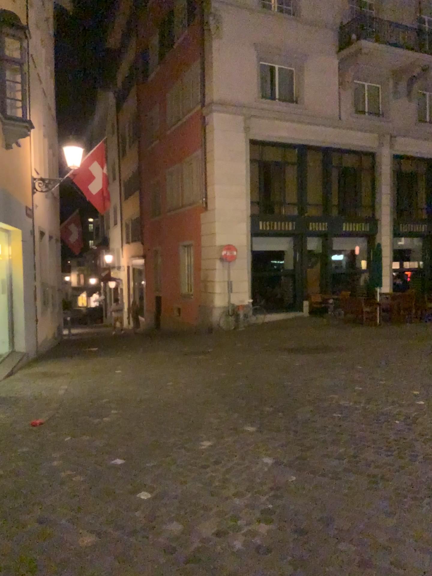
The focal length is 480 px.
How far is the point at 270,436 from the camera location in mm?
4352

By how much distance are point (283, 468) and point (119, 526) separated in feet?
4.40

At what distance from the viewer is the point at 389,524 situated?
9.28 feet

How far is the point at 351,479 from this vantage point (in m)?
3.43

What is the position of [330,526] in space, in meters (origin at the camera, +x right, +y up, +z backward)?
(0.68, -1.44, -2.83)

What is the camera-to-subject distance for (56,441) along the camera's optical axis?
434 centimetres

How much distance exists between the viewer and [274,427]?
181 inches

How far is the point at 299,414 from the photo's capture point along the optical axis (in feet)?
16.3

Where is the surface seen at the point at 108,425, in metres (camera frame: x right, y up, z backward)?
(-1.06, -1.42, -4.77)

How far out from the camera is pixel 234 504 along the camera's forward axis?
10.2 feet

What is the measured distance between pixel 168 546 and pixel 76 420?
2.54m

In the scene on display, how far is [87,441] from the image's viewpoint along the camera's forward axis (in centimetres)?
432

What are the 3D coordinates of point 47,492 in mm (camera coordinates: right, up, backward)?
(-1166, -1466, -3342)

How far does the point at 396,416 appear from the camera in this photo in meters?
4.79
